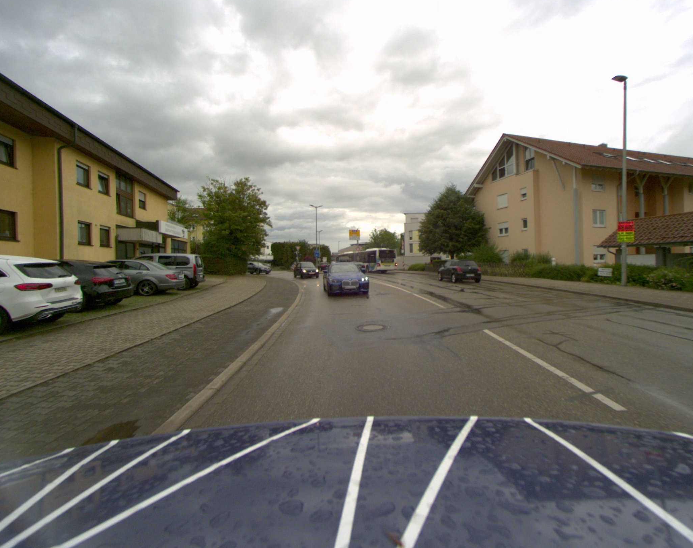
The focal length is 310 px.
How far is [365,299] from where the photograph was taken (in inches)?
506

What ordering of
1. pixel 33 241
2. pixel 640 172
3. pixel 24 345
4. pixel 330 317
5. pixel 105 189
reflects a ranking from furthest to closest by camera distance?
1. pixel 640 172
2. pixel 105 189
3. pixel 33 241
4. pixel 330 317
5. pixel 24 345

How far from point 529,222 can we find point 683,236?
14.0m

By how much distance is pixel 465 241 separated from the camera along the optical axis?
97.1ft

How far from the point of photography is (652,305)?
27.3ft

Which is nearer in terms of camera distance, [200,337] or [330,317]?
[200,337]

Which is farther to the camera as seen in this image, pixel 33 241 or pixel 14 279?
pixel 33 241

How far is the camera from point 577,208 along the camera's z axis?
21395mm

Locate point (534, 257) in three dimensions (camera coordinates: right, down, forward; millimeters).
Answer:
(14908, -1290, 22863)

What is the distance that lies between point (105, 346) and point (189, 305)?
219 inches

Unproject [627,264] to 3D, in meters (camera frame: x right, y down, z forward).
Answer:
(13.84, -0.48, 13.90)

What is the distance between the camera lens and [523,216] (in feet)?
86.4

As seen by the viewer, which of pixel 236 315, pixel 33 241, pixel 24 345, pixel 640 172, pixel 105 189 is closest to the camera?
pixel 24 345

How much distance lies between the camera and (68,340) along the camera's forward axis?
22.6 feet

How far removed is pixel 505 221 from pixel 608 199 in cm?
822

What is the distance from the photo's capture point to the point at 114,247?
18.0m

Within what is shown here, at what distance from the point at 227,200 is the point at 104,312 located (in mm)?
23975

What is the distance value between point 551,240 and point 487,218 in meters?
7.75

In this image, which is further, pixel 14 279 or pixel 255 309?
pixel 255 309

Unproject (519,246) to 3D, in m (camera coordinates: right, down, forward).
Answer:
(16.18, -2.53, 27.01)

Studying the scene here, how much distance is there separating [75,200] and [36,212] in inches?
63.8

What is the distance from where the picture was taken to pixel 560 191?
76.2ft

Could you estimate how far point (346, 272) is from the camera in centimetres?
1556
